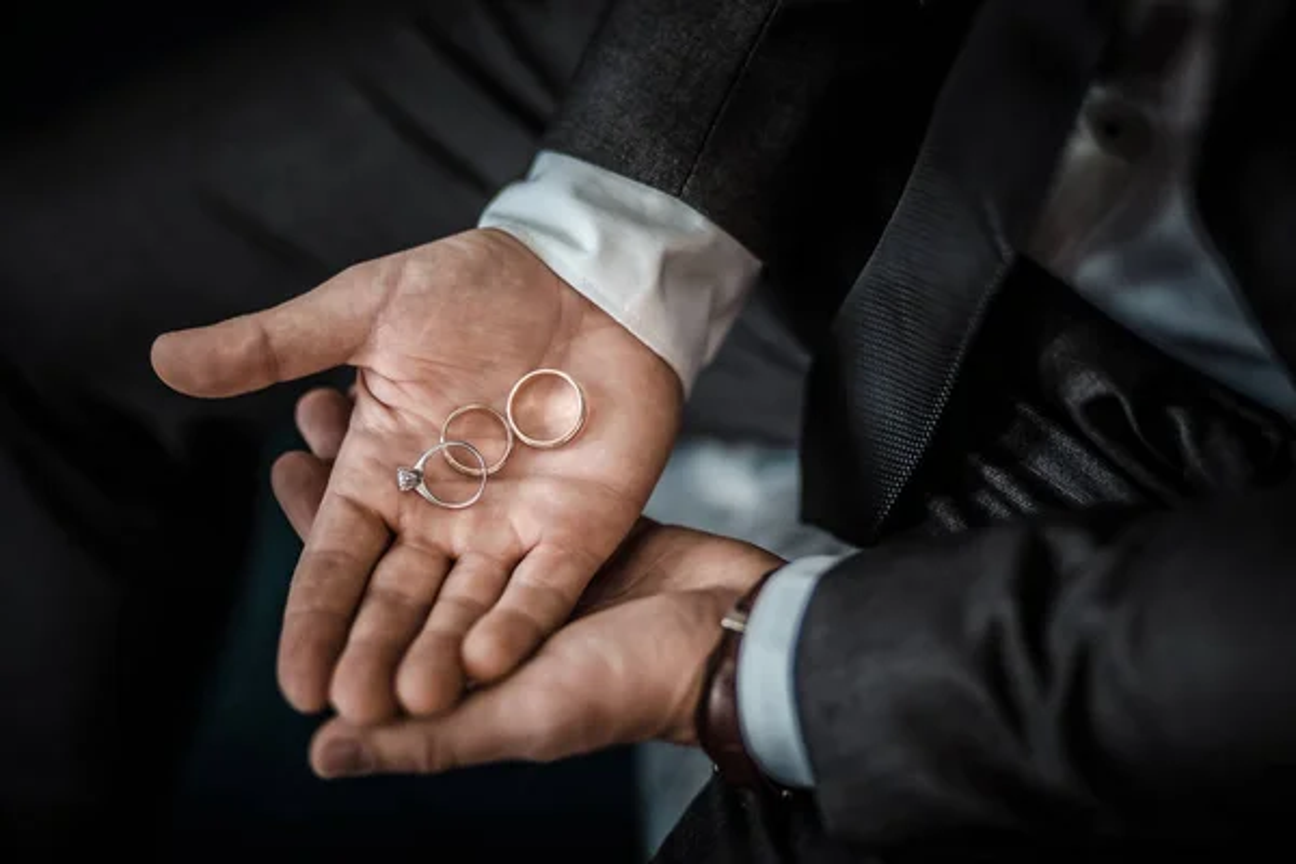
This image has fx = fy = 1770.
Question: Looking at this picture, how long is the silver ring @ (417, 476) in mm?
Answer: The overall length of the silver ring @ (417, 476) works out to 27 millimeters.

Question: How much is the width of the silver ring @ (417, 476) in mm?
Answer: The silver ring @ (417, 476) is roughly 19 millimeters across.

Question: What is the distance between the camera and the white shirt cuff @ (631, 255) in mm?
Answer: Seen from the camera, the white shirt cuff @ (631, 255) lies at a depth of 600 millimeters.

